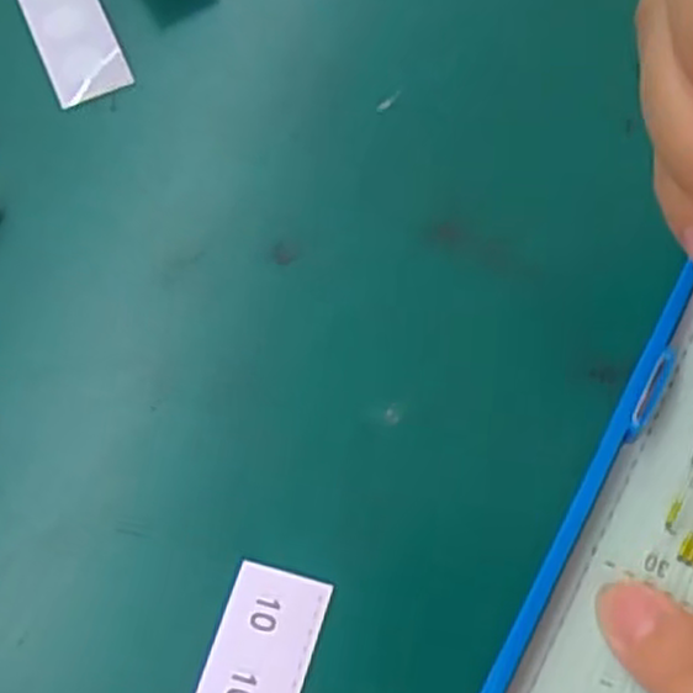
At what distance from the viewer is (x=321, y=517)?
17.4 cm

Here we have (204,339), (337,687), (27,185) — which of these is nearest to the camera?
(337,687)

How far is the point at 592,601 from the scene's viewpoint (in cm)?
16.0

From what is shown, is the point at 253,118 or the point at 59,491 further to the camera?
the point at 253,118

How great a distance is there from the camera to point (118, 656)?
16.4 cm

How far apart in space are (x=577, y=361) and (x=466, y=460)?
0.03 m

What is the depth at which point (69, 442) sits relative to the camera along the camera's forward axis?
0.18 meters

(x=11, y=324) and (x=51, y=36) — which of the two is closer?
(x=11, y=324)

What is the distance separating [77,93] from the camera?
21.8 centimetres

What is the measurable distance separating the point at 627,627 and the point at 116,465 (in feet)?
0.33

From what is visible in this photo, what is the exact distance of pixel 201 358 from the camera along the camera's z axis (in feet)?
0.62

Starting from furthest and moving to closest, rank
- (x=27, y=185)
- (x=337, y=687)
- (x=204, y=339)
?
(x=27, y=185)
(x=204, y=339)
(x=337, y=687)

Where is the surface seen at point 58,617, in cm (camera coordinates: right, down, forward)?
(-5.4, 5.1, 16.8)

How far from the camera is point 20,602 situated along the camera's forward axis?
0.557 ft

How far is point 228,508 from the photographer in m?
0.17

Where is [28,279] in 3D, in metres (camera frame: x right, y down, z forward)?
(-0.071, -0.015, 0.203)

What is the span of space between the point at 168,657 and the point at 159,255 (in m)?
0.09

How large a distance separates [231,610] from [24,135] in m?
0.13

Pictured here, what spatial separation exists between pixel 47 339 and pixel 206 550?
0.196 ft

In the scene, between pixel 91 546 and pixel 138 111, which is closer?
pixel 91 546

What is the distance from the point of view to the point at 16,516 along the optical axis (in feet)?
0.58

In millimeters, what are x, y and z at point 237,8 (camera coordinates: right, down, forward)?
(-29, -90, 243)

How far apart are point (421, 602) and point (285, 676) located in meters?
0.03
